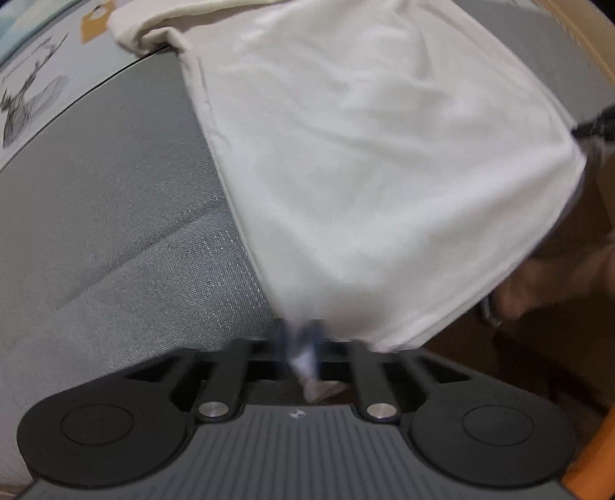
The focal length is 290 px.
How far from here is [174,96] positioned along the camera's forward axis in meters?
0.197

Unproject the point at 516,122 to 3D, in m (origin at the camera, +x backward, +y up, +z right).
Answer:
(-0.213, 0.146, 0.229)

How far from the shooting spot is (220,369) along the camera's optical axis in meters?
0.079

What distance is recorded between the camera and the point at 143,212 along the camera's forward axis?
0.181 metres

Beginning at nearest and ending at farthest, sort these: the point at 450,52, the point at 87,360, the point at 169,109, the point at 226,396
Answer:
the point at 226,396 < the point at 87,360 < the point at 169,109 < the point at 450,52

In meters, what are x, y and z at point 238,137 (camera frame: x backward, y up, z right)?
(-0.190, 0.088, -0.046)

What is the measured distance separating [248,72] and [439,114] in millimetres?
166

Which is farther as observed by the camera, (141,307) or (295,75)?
(295,75)

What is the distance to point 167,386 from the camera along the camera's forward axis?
0.218ft

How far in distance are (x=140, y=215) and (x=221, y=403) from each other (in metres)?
0.165

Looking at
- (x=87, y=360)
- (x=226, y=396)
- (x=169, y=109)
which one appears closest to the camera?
(x=226, y=396)

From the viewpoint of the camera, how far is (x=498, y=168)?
0.196 meters

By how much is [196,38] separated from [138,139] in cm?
12.3

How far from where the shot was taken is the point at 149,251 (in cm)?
17.7

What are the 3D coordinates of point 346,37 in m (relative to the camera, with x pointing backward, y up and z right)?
(-0.210, 0.211, 0.043)

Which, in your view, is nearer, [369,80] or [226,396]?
[226,396]

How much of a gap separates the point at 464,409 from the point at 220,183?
0.186 m

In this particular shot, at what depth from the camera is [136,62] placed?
0.666 feet

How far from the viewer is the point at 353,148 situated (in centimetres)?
18.4

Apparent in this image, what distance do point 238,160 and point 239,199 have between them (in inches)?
1.17

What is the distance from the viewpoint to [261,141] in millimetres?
190

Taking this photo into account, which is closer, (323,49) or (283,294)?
(283,294)

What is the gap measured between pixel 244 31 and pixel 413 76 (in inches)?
6.46
